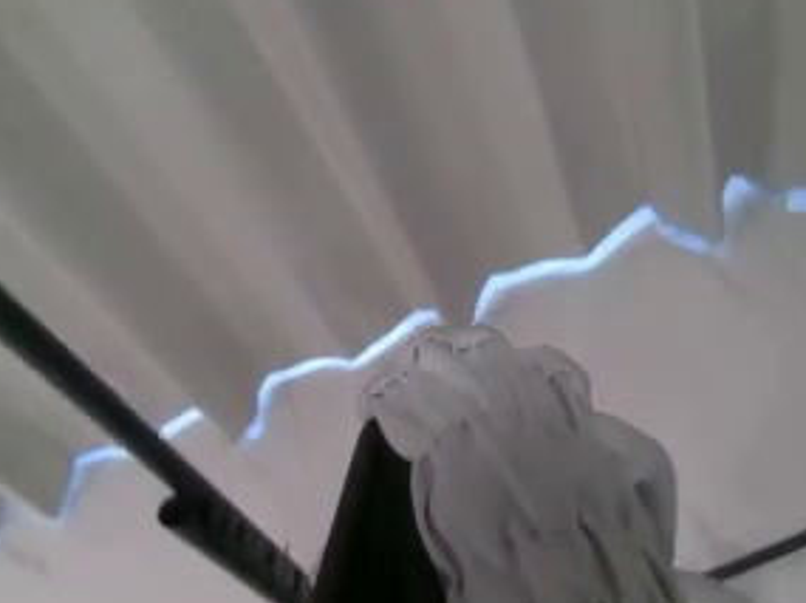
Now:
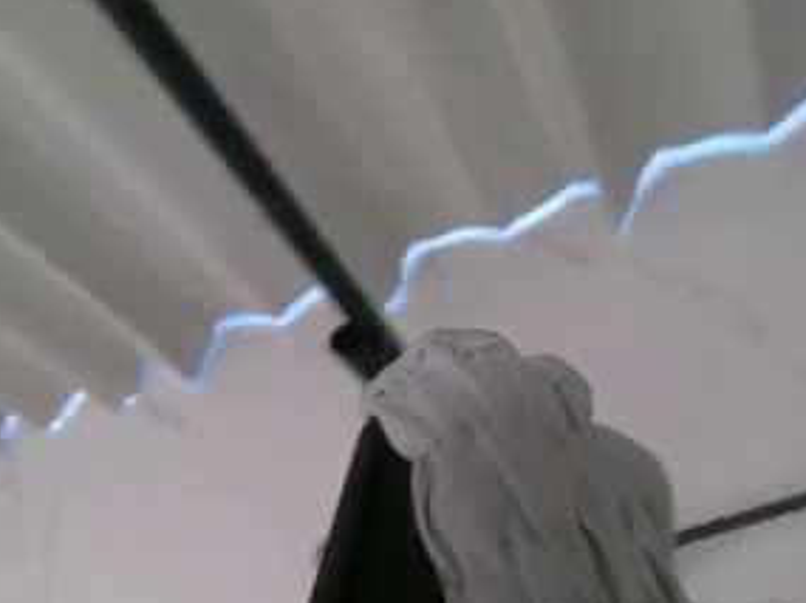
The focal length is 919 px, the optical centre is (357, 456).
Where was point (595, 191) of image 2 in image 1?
[436, 318]
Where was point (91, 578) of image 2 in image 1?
out of view
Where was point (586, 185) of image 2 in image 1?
[428, 312]
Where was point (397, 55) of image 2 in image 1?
[234, 203]
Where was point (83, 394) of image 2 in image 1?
out of view
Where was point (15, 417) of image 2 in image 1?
out of view
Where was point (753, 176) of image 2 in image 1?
[579, 296]
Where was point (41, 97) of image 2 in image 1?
out of view
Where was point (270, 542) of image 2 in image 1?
out of view
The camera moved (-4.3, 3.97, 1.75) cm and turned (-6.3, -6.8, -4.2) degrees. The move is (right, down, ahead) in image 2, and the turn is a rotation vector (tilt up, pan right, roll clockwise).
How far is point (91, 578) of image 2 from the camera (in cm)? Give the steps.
Same point in image 1: out of view, so can't triangulate
Depth by eye ≈ 158.8 cm
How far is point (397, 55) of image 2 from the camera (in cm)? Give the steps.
Same point in image 1: (234, 203)
Lens distortion: small
Without the rotation = (234, 203) rotated by (6.3, 6.8, 4.2) degrees = (364, 88)
Disparity in x = 364 − 397 = -33 px
Pixels from centre = 364 − 357 = 7 px
Depth = (focal length × move right − pixels from centre × move ahead) / disparity = (919 × (-4.3) − 7 × 1.75) / (-33) = (-3951.7 − 12.25) / (-33) = -3963.95 / (-33) = 120.1 cm
